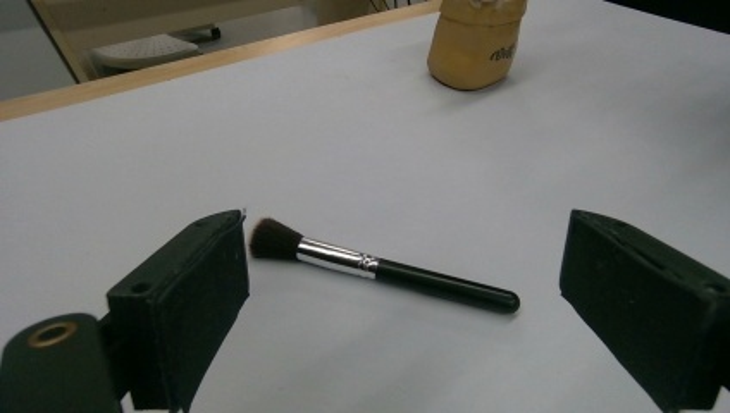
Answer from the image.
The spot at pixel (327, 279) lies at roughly 20.4 centimeters from the camera.
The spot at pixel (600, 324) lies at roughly 8.4 centimeters from the camera.
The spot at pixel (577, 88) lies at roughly 35.8 centimeters from the camera.
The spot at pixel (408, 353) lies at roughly 17.4 centimeters from the camera.
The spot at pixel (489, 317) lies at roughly 18.7 centimeters from the camera.
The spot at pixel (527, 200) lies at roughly 24.7 centimeters from the camera.
